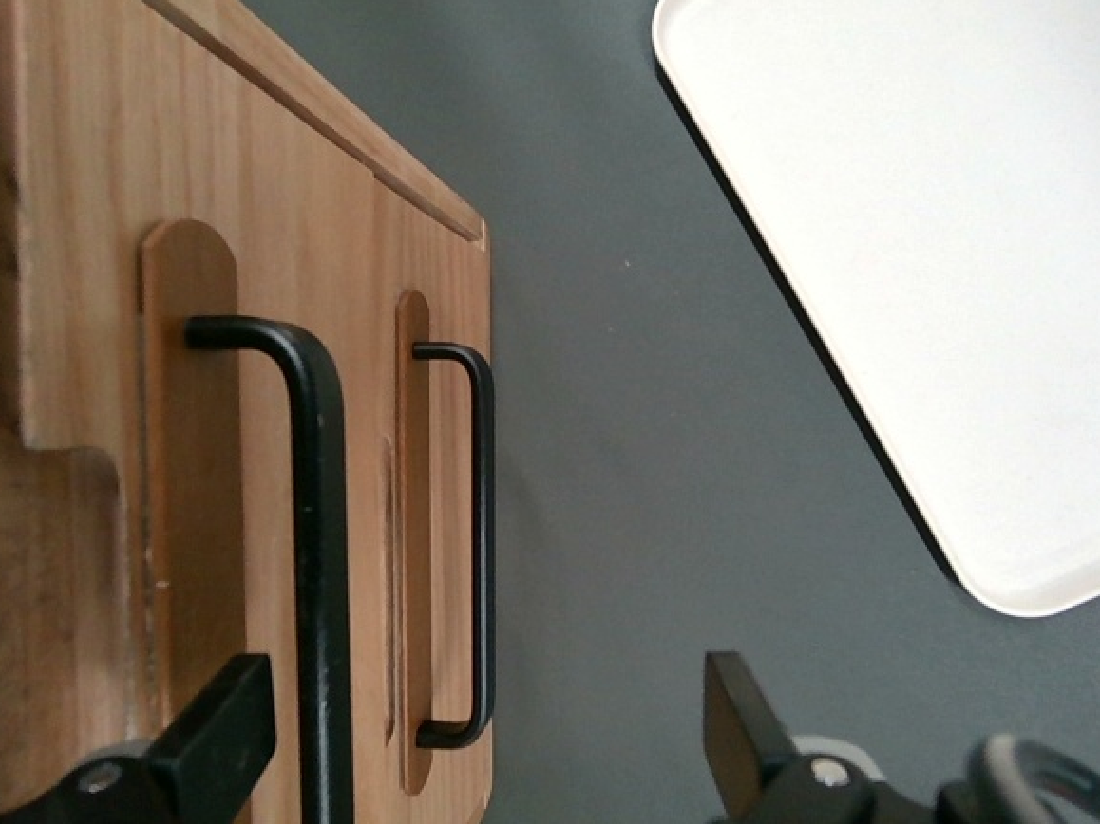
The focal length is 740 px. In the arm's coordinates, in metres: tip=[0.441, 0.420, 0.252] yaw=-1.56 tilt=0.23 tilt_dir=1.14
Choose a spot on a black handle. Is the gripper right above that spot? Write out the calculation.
Black handle: at (436, 735)
Spot straight below the gripper: (611, 492)
Offset right in the image ≈ -0.062 m
Offset up in the image ≈ -0.085 m
Image right, in the arm's axes = (cos(yaw), sin(yaw)) = (cos(-1.56), sin(-1.56)) = (0.011, -1.000)
Image up, in the arm's axes = (-sin(yaw), cos(yaw)) = (1.000, 0.011)
Move = offset right * image right + offset up * image up = -0.062 * (0.011, -1.000) + (-0.085) * (1.000, 0.011) = (-0.086, 0.061) m
New position = tip + move = (0.441, 0.420) + (-0.086, 0.061) = (0.355, 0.481) m
Length of the move = sqrt((-0.086)^2 + 0.061^2) = 0.105 m
Lined up (within 0.02 m)? 0.105 >= 0.02, so no
